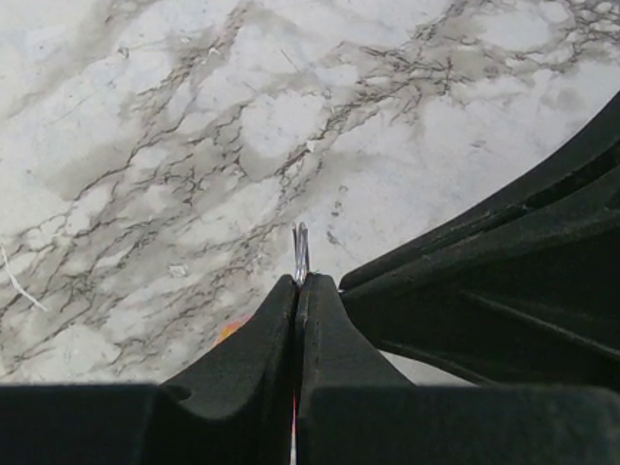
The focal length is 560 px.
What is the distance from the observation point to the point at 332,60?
0.405 m

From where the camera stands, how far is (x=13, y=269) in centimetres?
30.4

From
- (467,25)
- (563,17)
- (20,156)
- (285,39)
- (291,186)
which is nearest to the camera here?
(20,156)

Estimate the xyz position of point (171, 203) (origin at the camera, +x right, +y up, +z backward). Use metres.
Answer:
(-0.083, 0.017, -0.340)

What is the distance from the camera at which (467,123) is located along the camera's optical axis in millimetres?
429

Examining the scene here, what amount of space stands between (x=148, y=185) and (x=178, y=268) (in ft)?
0.176

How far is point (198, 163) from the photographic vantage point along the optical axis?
13.87 inches

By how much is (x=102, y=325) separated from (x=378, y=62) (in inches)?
10.48

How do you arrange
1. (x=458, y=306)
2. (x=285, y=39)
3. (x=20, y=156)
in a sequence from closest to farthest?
(x=458, y=306), (x=20, y=156), (x=285, y=39)

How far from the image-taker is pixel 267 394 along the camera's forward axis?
0.076 meters

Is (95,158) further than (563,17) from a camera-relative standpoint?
No

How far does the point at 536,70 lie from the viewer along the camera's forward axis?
1.539 feet

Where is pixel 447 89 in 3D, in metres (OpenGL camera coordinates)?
(0.107, 0.112, -0.432)

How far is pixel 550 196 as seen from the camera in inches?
5.60

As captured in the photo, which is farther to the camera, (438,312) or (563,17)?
(563,17)

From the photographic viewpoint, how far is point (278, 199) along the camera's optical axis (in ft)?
1.188

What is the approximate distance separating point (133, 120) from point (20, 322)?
13.3 centimetres

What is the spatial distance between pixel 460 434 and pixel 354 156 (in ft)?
1.193

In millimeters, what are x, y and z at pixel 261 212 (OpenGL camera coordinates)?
(-30, 13, -356)

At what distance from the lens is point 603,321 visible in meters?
0.141

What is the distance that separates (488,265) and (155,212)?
240 millimetres

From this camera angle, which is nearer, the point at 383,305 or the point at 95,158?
the point at 383,305

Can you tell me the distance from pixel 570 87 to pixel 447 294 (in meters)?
0.410
